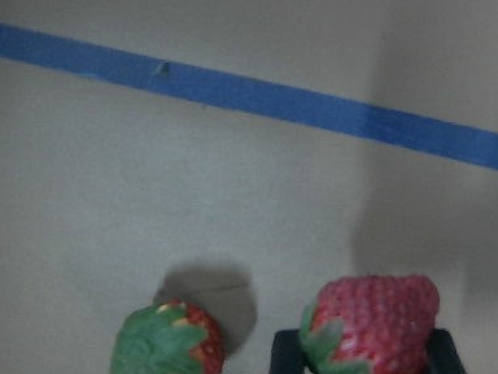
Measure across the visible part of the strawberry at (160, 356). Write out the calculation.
Physical size ≈ 3.1 cm
Opposite edges: (110, 370), (220, 340)
Size in the image = √((220 − 110)² + (370 − 340)²) = 114 px
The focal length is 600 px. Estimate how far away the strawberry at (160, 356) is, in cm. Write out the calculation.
Distance = focal length × physical size ÷ size in the image = 600 × 3.1 ÷ 114 = 16.3 cm
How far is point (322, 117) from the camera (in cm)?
16.4
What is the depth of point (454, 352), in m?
0.144
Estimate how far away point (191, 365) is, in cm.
16.6
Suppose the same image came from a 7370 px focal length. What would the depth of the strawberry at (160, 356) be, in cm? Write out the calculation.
Distance = focal length × physical size ÷ size in the image = 7370 × 3.1 ÷ 114 = 200.4 cm
